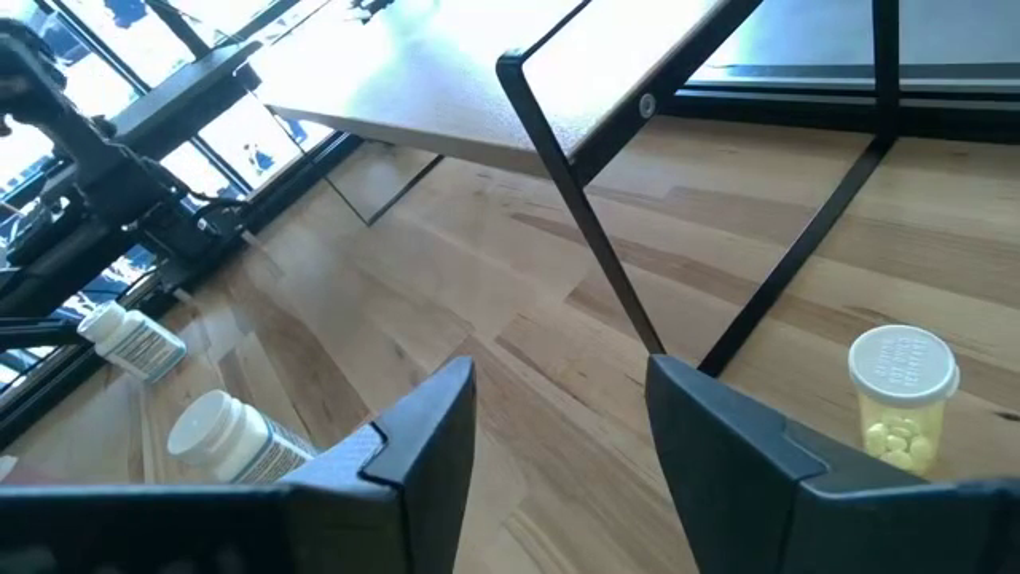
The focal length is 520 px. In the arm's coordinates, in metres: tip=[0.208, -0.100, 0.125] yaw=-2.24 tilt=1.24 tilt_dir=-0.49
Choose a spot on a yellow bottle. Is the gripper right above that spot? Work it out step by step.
Yellow bottle: pixel (901, 397)
Going straight down, the gripper lands: below the picture
Offset right in the picture ~ 0.074 m
Offset up in the picture ~ 0.024 m
Picture right, in the arm's axes = (cos(yaw), sin(yaw)) = (cos(-2.24), sin(-2.24)) = (-0.620, -0.784)
Picture up, in the arm's axes = (-sin(yaw), cos(yaw)) = (0.784, -0.620)
Move = offset right * picture right + offset up * picture up = 0.074 * (-0.620, -0.784) + 0.024 * (0.784, -0.620) = (-0.027, -0.073) m
Target = tip + move = (0.208, -0.100) + (-0.027, -0.073) = (0.181, -0.173) m
Length of the move = sqrt((-0.027)**2 + (-0.073)**2) = 0.078 m
Lined up (within 0.02 m)? 0.078 >= 0.02, so no
